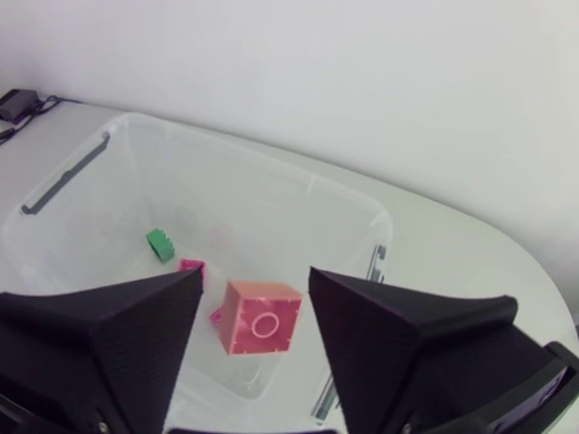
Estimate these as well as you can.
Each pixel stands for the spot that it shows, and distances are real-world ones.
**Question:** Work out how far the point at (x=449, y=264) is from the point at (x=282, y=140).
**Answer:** Around 0.371 m

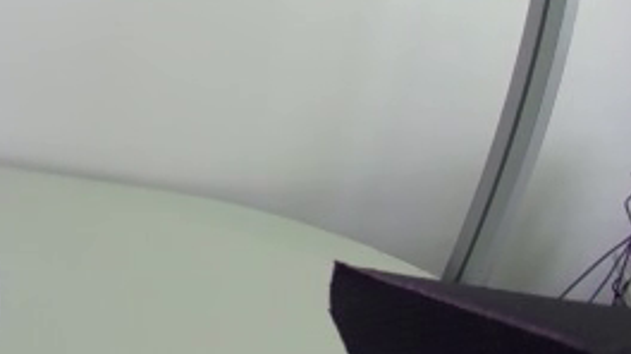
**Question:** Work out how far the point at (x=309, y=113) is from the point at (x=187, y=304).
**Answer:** Around 0.409 m

